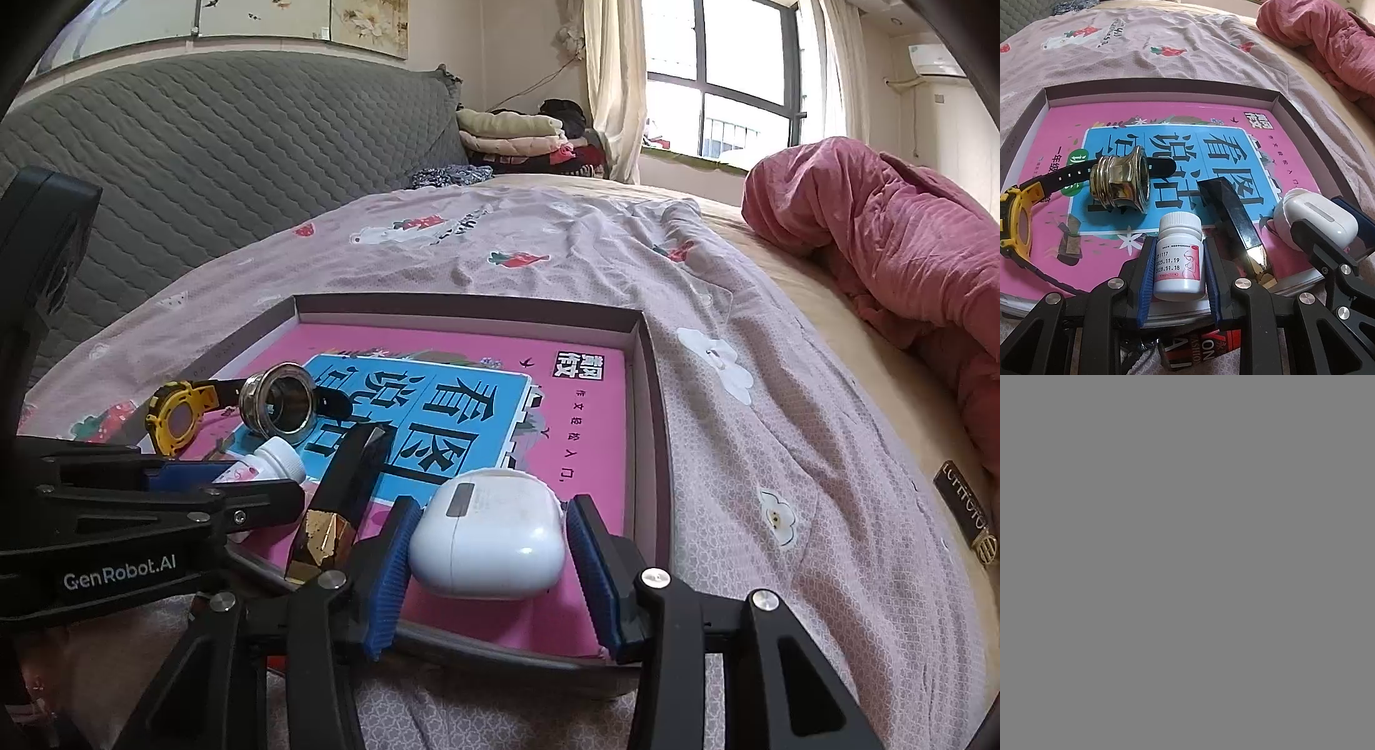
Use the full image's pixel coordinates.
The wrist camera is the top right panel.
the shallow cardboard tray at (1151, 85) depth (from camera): 22 cm
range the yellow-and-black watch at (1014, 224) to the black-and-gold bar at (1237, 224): 13 cm
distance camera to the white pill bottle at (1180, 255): 10 cm
